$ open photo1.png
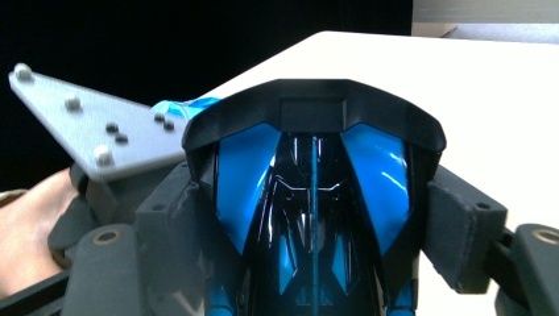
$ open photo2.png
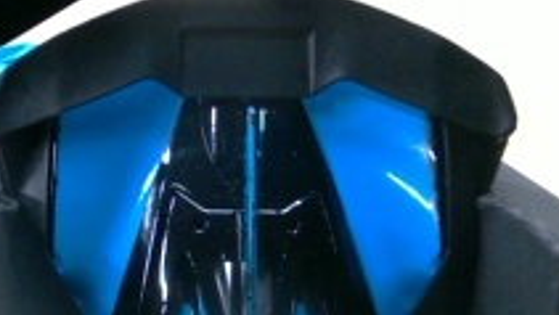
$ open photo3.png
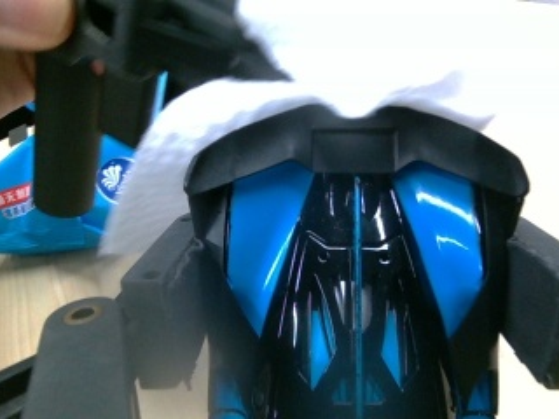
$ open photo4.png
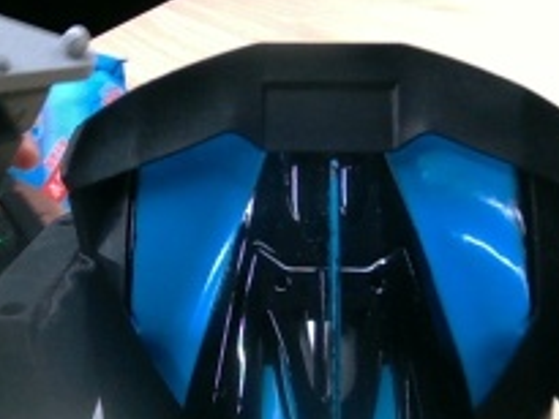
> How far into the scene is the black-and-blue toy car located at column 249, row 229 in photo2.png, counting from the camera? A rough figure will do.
The camera is 0.08 m from the black-and-blue toy car located at column 249, row 229 in photo2.png.
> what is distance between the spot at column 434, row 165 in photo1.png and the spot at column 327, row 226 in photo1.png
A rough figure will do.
About 0.03 m.
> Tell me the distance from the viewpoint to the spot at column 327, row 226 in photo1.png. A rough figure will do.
Depth: 0.08 m.
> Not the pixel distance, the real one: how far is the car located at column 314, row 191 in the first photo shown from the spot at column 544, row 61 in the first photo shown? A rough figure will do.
About 0.39 m, straight-line.
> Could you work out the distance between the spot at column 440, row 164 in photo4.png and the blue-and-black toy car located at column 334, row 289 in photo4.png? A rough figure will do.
Straight line: 0.02 m.
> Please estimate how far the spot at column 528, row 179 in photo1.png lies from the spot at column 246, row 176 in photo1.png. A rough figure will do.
About 0.24 m apart.
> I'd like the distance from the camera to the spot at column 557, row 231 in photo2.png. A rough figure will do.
It's 0.07 m away.
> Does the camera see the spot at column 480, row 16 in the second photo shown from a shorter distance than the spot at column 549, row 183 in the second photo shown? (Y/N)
N
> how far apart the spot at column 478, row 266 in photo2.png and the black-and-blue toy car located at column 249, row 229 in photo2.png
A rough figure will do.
They're about 0.03 m apart.
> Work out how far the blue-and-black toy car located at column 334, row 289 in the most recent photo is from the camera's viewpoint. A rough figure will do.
0.07 m from the camera.
